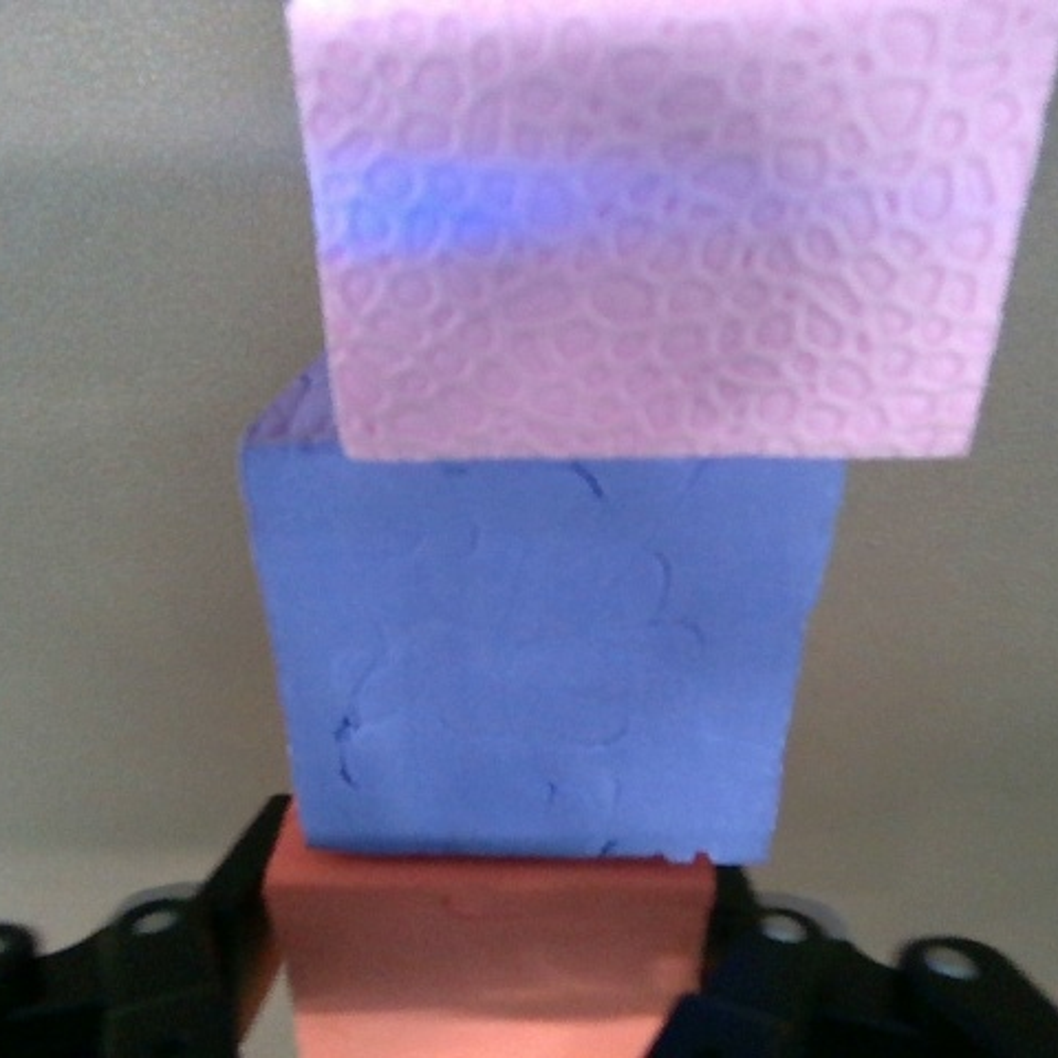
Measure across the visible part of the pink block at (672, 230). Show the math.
True span ~ 5.8 cm
Opposite edges: (318, 230), (1017, 230)
Apparent span = 1017 - 318 = 699 px
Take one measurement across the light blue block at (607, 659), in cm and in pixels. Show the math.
True span ~ 6.4 cm
Opposite edges: (266, 598), (791, 692)
Apparent span = sqrt((791 - 266)**2 + (692 - 598)**2) = 533 px
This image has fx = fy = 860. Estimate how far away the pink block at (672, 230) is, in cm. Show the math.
Depth = focal length * true span / apparent span = 860 * 5.8 / 699 = 7.1 cm
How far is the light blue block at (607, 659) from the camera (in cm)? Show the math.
Depth = focal length * true span / apparent span = 860 * 6.4 / 533 = 10.3 cm
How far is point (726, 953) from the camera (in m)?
0.12
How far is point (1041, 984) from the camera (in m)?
0.21
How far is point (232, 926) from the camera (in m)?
0.12
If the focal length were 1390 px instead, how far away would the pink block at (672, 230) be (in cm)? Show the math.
Depth = focal length * true span / apparent span = 1390 * 5.8 / 699 = 11.5 cm
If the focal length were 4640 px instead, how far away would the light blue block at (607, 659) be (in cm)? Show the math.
Depth = focal length * true span / apparent span = 4640 * 6.4 / 533 = 55.7 cm
